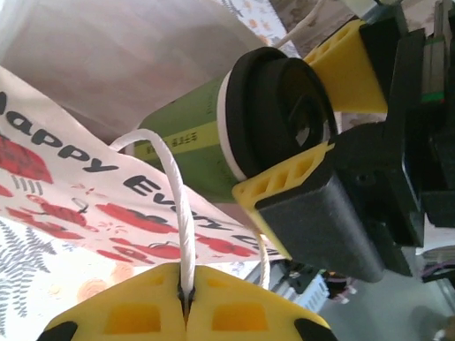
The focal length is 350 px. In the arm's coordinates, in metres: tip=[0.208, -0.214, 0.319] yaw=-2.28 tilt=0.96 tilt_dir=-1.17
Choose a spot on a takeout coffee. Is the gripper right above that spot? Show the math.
Takeout coffee: at (189, 140)
Going straight down, the gripper lands at: (17, 288)
Error right in the image ≈ 0.039 m
Error up in the image ≈ 0.071 m
Image right, in the arm's axes = (cos(yaw), sin(yaw)) = (cos(-2.28), sin(-2.28)) = (-0.651, -0.759)
Image up, in the arm's axes = (-sin(yaw), cos(yaw)) = (0.759, -0.651)
Move = error right × image right + error up × image up = 0.039 × (-0.651, -0.759) + 0.071 × (0.759, -0.651) = (0.028, -0.076) m
Goal = tip + move = (0.208, -0.214) + (0.028, -0.076) = (0.236, -0.290) m
Length of the move = √(0.028² + (-0.076)²) = 0.081 m
Lined up (within 0.02 m)? 0.081 ≥ 0.02, so no
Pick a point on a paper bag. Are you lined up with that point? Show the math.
Paper bag: at (71, 76)
Going straight down, the gripper lands at: (17, 288)
Error right in the image ≈ 0.001 m
Error up in the image ≈ 0.174 m
Image right, in the arm's axes = (cos(yaw), sin(yaw)) = (cos(-2.28), sin(-2.28)) = (-0.651, -0.759)
Image up, in the arm's axes = (-sin(yaw), cos(yaw)) = (0.759, -0.651)
Move = error right × image right + error up × image up = 0.001 × (-0.651, -0.759) + 0.174 × (0.759, -0.651) = (0.131, -0.114) m
Goal = tip + move = (0.208, -0.214) + (0.131, -0.114) = (0.339, -0.328) m
Length of the move = √(0.131² + (-0.114)²) = 0.174 m
Lined up (within 0.02 m)? 0.174 ≥ 0.02, so no
